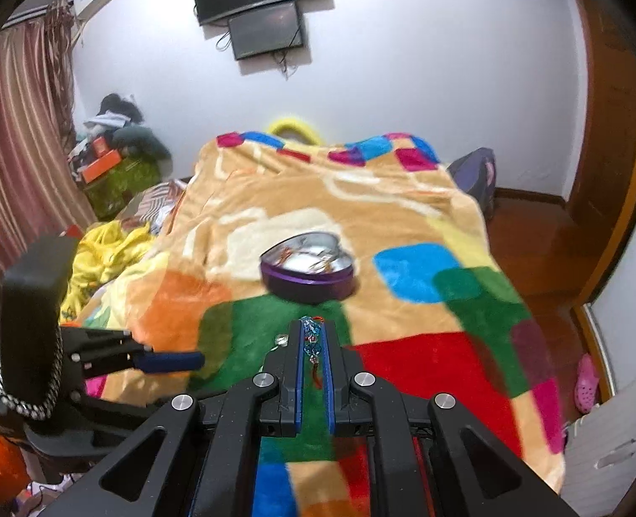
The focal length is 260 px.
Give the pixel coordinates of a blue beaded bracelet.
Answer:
(314,345)

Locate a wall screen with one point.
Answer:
(265, 30)

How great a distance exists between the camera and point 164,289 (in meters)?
0.265

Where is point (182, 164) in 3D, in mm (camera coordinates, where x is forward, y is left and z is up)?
(1610, 974, 694)

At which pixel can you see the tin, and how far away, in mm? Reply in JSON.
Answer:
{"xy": [310, 273], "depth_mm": 247}

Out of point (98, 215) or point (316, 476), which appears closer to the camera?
point (316, 476)

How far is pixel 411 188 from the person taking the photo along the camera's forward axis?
58.1cm

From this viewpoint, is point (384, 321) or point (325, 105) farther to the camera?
point (325, 105)

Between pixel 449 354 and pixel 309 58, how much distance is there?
1489mm

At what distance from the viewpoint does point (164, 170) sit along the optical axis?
1648 mm

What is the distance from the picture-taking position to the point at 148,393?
0.174 metres

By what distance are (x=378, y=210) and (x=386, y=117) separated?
1180 mm

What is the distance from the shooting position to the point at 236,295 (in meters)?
0.290

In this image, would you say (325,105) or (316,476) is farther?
(325,105)

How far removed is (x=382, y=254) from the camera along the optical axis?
0.318m

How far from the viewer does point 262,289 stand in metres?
0.293

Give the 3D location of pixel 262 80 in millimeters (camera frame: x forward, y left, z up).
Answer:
(1210, 307, 1022)

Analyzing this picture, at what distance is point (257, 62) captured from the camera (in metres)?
1.131

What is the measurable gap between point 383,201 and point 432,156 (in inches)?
15.75

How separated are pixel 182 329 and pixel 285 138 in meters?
1.429
